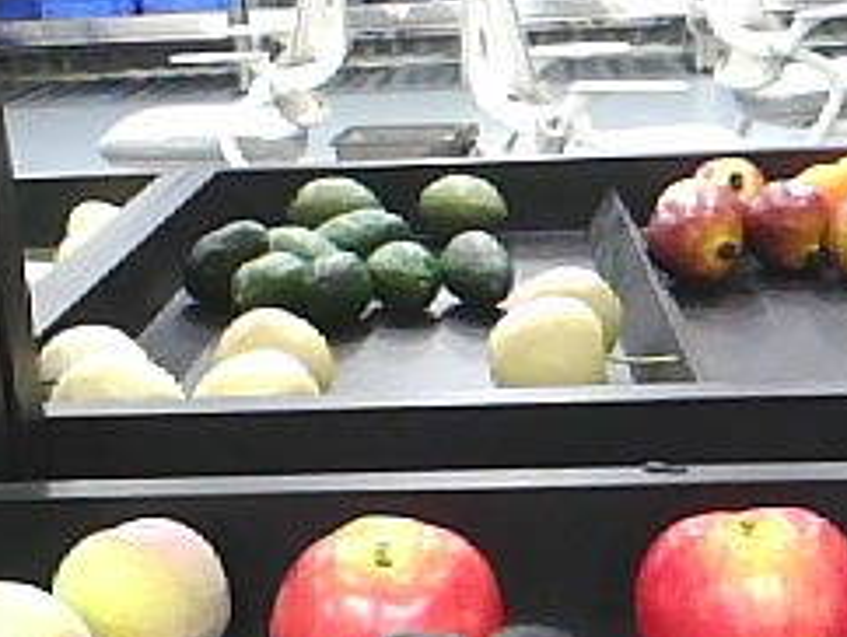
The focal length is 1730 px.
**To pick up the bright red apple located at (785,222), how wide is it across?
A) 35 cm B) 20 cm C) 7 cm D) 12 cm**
C)

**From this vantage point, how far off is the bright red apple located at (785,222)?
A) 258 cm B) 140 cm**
B)

